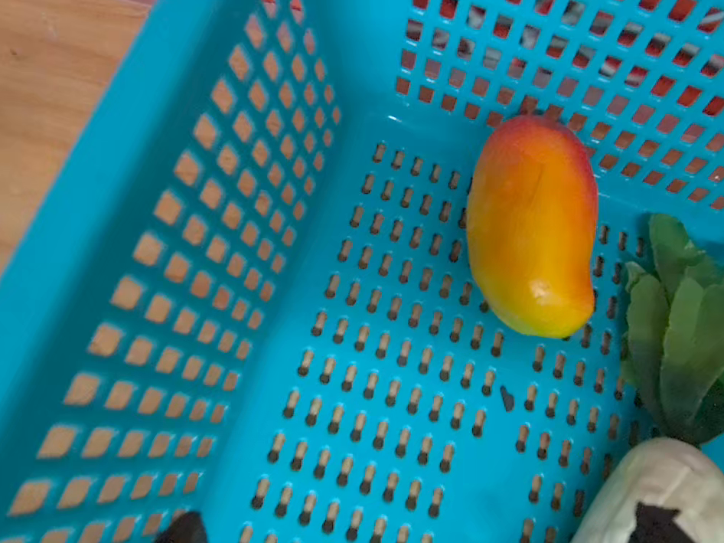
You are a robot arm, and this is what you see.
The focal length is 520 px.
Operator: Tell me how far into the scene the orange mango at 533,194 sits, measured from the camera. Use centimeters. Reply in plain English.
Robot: The z-distance from the camera to the orange mango at 533,194 is 18.7 cm.
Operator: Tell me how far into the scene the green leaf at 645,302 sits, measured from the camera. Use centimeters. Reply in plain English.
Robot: The z-distance from the camera to the green leaf at 645,302 is 22.0 cm.
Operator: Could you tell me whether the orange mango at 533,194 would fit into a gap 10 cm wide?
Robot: yes
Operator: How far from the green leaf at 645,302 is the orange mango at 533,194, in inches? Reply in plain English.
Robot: The distance from the orange mango at 533,194 to the green leaf at 645,302 is 3.0 in.
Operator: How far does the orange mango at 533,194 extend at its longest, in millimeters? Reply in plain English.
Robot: Tip to tip, the orange mango at 533,194 measures about 78 mm.
